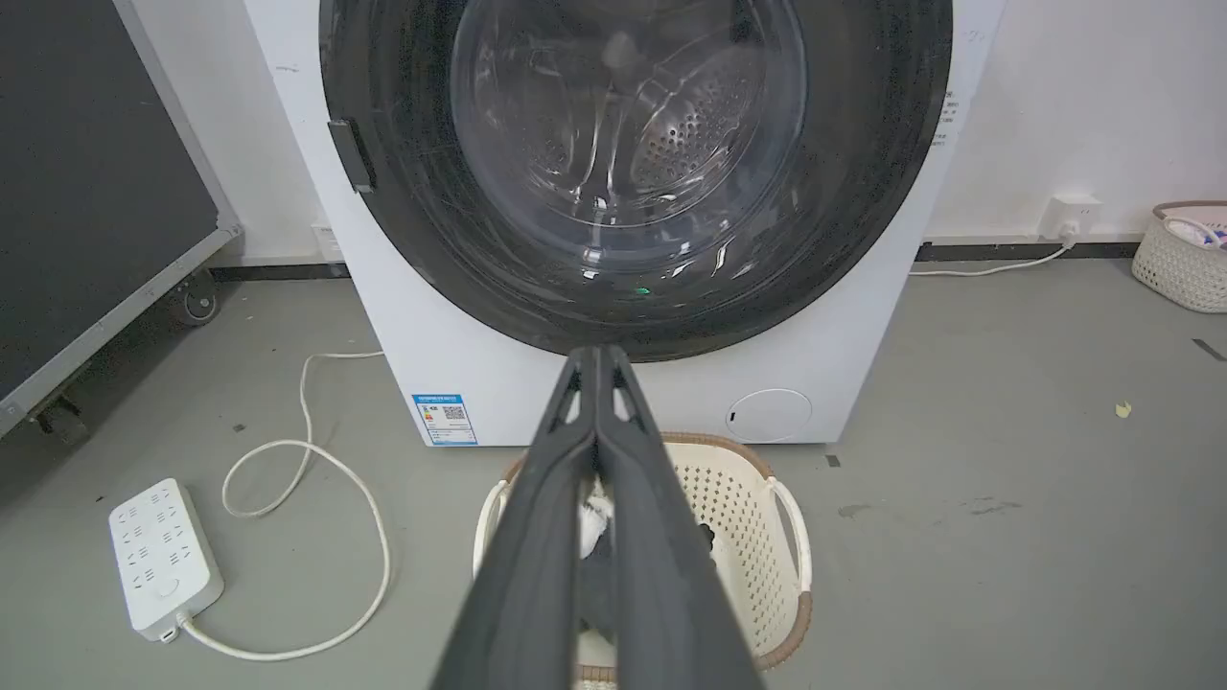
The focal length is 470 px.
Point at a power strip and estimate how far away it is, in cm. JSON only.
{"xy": [164, 557], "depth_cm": 58.9}
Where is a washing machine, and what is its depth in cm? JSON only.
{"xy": [636, 173], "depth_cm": 47.8}
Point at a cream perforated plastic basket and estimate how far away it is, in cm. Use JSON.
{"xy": [730, 485], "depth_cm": 54.5}
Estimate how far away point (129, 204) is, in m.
0.834
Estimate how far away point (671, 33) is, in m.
0.393
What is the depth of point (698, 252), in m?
0.486
